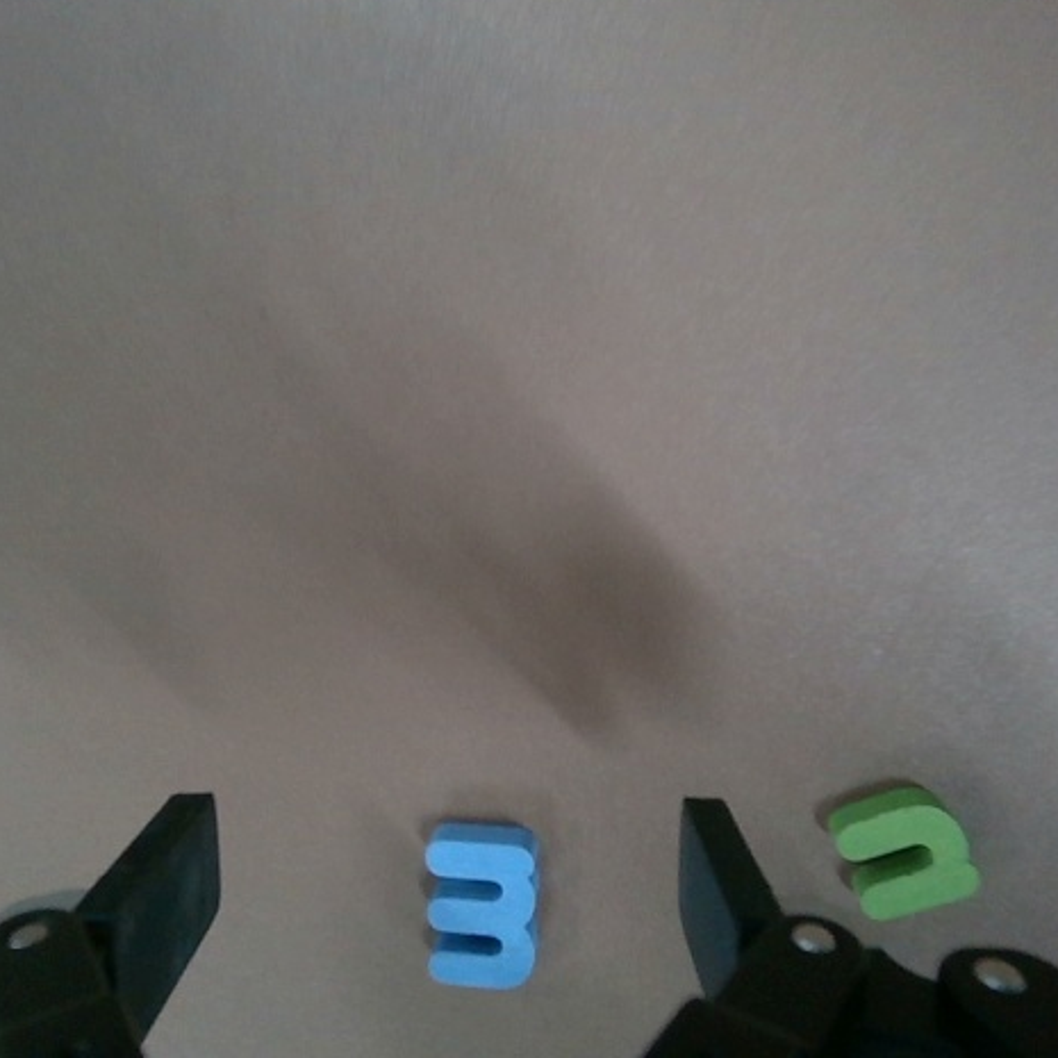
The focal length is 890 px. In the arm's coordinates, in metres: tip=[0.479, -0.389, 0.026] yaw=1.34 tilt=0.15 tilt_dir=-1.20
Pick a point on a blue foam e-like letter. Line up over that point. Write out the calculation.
Blue foam e-like letter: pixel (485, 902)
Going straight down, the gripper lands at: (474, 777)
Offset right in the picture ≈ 0.003 m
Offset up in the picture ≈ -0.025 m
Picture right, in the arm's axes = (cos(yaw), sin(yaw)) = (cos(1.34), sin(1.34)) = (0.229, 0.973)
Picture up, in the arm's axes = (-sin(yaw), cos(yaw)) = (-0.973, 0.229)
Move = offset right × picture right + offset up × picture up = 0.003 × (0.229, 0.973) + (-0.025) × (-0.973, 0.229) = (0.025, -0.003) m
Target = tip + move = (0.479, -0.389) + (0.025, -0.003) = (0.504, -0.392) m
Distance to move = √(0.025² + (-0.003)²) = 0.025 m
Lined up already (within 0.02 m)? 0.025 ≥ 0.02, so no
